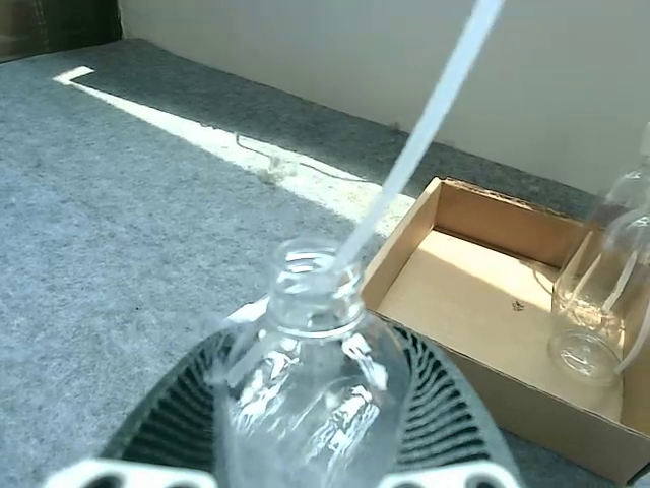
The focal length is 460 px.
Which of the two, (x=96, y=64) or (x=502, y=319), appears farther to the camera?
(x=96, y=64)

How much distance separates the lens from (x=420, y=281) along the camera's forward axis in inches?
12.05

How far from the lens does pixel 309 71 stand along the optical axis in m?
0.532

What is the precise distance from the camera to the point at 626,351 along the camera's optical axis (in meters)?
0.256

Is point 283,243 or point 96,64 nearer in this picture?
point 283,243

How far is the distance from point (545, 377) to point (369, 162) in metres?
0.252

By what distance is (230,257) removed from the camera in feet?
1.029

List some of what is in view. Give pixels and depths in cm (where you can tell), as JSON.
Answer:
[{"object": "cardboard box", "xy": [468, 295], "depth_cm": 29.9}, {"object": "thin white tube", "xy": [415, 131]}, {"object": "clear bottle", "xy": [310, 398]}]

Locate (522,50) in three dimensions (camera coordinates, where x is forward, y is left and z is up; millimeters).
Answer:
(399, -161, 168)

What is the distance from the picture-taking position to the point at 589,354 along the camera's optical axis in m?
0.266

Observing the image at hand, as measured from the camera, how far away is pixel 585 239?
282mm

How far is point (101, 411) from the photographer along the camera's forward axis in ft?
0.719

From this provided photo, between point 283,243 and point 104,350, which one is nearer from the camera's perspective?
point 104,350

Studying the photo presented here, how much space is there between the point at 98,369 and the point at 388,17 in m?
0.398

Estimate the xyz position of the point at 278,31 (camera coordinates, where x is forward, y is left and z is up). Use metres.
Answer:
(0.531, 0.067, 0.247)

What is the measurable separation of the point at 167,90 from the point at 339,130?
215mm

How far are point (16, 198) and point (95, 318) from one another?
0.158 meters

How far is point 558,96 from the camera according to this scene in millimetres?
400
